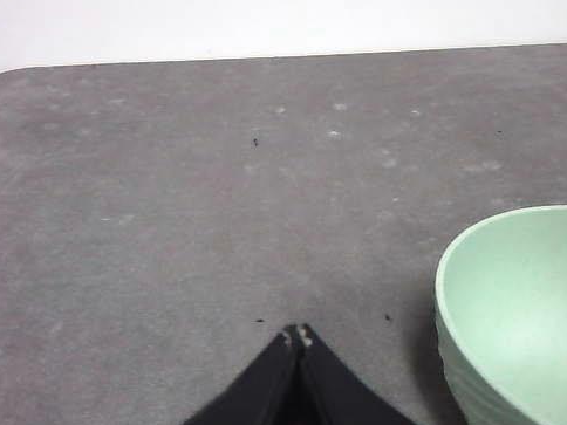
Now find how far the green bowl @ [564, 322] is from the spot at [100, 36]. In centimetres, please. 68.6 cm
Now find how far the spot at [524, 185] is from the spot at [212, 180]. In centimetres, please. 25.5 cm
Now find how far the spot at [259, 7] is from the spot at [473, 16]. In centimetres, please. 30.1 cm
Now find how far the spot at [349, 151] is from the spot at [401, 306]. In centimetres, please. 21.5 cm
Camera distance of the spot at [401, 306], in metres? 0.310 m
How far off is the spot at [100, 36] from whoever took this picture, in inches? 29.4 in
